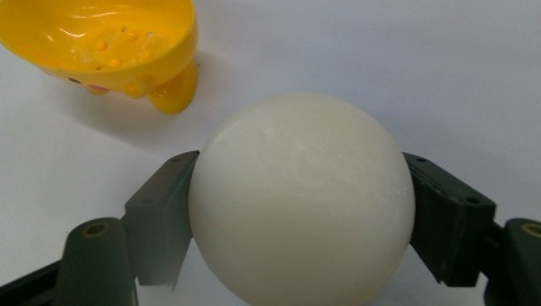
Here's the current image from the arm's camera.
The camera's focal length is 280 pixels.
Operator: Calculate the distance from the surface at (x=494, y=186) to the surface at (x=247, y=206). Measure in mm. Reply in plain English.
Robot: About 139 mm, straight-line.
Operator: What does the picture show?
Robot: A dark two-fingered gripper is around a smooth, rounded white object, with a small yellow cup-like item nearby on a pale surface.
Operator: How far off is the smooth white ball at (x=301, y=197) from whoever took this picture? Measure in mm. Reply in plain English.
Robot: It's roughly 64 mm from the lens.
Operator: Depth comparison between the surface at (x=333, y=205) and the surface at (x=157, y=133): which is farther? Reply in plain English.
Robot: That would be the surface at (x=157, y=133).
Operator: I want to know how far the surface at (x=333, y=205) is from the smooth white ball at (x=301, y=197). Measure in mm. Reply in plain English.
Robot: That's roughly 7 mm.
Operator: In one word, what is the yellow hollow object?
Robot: Cup
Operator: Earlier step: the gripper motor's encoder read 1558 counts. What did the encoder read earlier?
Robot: 1558 counts
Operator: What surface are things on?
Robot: They are on a plain, pale white surface.
